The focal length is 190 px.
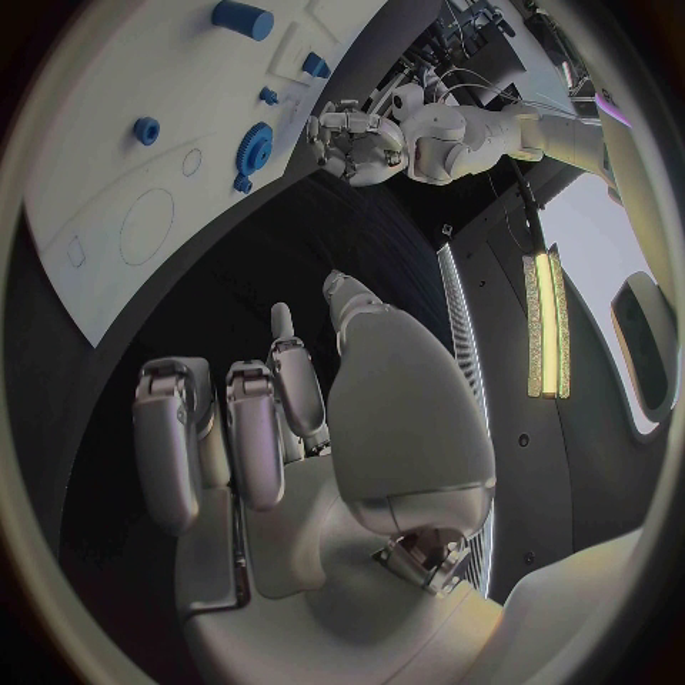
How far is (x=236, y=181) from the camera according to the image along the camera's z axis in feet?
0.641
